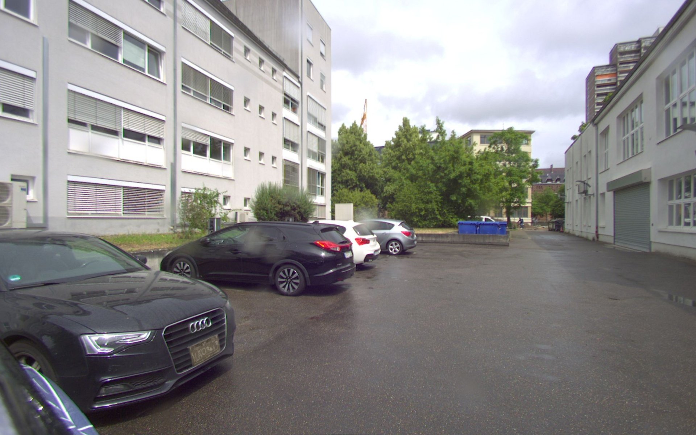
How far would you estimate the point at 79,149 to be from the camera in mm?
12905

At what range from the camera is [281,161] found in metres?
26.8

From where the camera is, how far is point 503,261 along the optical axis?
43.9 ft

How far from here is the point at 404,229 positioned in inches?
588

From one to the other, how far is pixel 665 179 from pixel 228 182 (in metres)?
21.0

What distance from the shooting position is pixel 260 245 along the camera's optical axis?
717 cm

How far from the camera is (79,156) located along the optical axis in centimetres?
1272

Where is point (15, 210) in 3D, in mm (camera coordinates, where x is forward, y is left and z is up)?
(10464, 9460, 179)

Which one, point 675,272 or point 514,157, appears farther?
point 514,157

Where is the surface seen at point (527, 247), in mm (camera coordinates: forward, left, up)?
(20130, -10324, -1683)

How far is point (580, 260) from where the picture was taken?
42.1 feet

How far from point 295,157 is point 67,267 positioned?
25161mm

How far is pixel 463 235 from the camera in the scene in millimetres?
19154

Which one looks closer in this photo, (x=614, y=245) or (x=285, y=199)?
(x=285, y=199)

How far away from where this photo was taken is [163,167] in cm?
1644

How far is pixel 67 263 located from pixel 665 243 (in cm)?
1999

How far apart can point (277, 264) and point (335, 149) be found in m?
39.5

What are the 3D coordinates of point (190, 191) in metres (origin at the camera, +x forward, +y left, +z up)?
(17.97, 7.56, 1.20)

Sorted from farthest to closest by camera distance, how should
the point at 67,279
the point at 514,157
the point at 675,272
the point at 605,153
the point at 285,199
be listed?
the point at 514,157, the point at 605,153, the point at 285,199, the point at 675,272, the point at 67,279

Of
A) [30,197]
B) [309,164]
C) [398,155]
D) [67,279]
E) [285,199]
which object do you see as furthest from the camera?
[398,155]

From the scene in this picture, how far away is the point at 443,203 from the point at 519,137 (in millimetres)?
32554

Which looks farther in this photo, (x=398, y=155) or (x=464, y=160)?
(x=398, y=155)

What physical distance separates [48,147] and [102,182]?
2118 millimetres
